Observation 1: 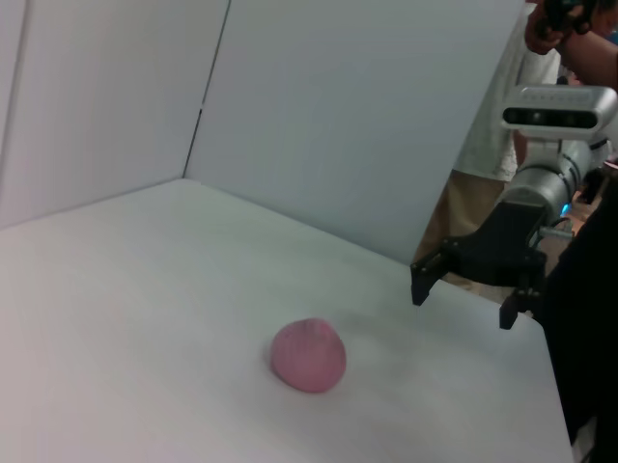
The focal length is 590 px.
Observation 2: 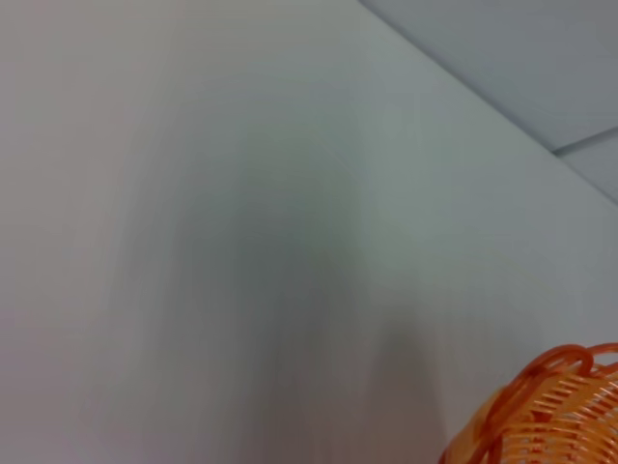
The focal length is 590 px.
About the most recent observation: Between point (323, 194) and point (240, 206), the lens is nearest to point (240, 206).
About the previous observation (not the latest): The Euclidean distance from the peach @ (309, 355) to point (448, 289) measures 40.3 cm.
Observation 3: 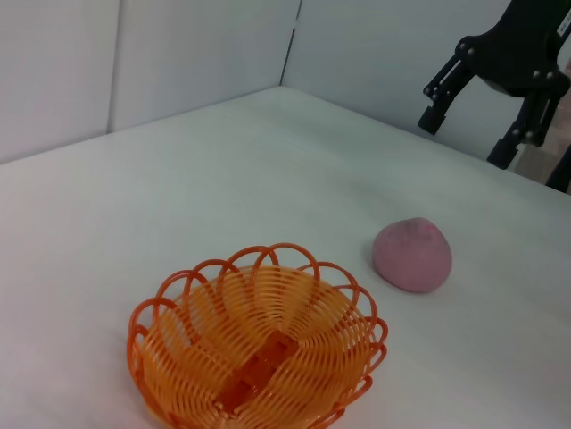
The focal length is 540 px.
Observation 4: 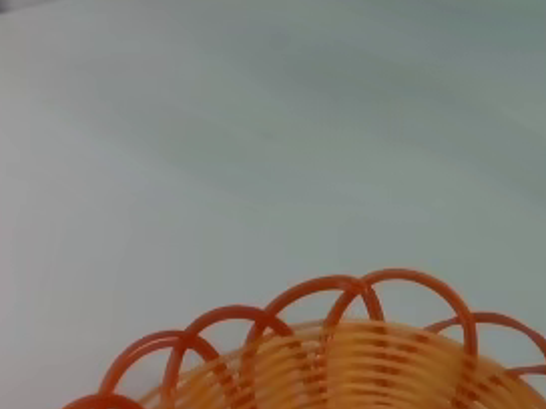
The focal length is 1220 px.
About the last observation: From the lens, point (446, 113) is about 57.8 cm away.
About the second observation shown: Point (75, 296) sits 18.0 cm from the camera.
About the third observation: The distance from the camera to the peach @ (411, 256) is 42.5 cm.
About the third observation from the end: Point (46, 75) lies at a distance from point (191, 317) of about 9.3 cm.
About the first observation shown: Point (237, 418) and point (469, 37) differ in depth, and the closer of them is point (237, 418).
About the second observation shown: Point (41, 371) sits 16.7 cm from the camera.
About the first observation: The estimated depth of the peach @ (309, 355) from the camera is 47.3 cm.
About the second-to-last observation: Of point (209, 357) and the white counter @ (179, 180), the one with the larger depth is the white counter @ (179, 180).
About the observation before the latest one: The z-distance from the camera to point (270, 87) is 83.6 cm.
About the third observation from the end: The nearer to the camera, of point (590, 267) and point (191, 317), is point (191, 317).
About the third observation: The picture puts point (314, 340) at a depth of 34.0 cm.
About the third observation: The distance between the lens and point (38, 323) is 31.5 cm.
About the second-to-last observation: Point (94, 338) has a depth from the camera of 31.6 cm.
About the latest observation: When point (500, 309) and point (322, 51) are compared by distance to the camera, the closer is point (500, 309).
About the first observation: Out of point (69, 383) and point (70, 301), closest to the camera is point (69, 383).
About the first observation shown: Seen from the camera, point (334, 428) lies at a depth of 45.2 cm.
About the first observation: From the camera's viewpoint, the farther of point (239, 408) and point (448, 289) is point (448, 289).
